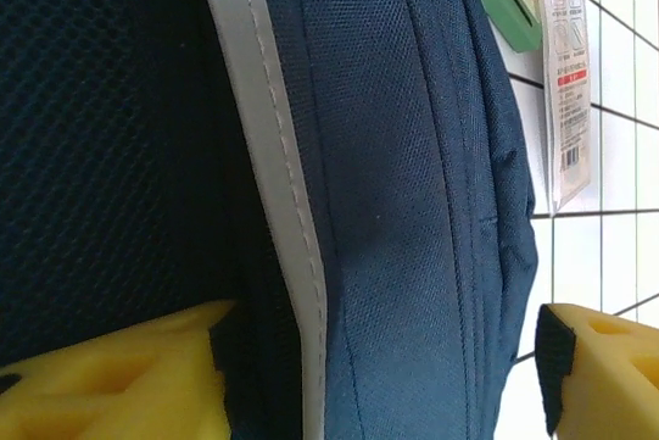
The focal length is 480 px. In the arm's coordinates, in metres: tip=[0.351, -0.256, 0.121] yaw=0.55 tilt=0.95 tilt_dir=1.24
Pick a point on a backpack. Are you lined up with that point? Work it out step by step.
Backpack: at (257, 105)
Going straight down, the gripper lands at: (358, 316)
Error right in the picture ≈ -0.029 m
Error up in the picture ≈ 0.040 m
Picture right, in the arm's axes = (cos(yaw), sin(yaw)) = (cos(0.55), sin(0.55)) = (0.853, 0.523)
Picture up, in the arm's axes = (-sin(yaw), cos(yaw)) = (-0.523, 0.853)
Move = error right × picture right + error up × picture up = -0.029 × (0.853, 0.523) + 0.040 × (-0.523, 0.853) = (-0.046, 0.019) m
Target = tip + move = (0.351, -0.256) + (-0.046, 0.019) = (0.305, -0.237) m
Distance to move = √((-0.046)² + 0.019²) = 0.050 m
Lined up (within 0.02 m)? 0.050 ≥ 0.02, so no
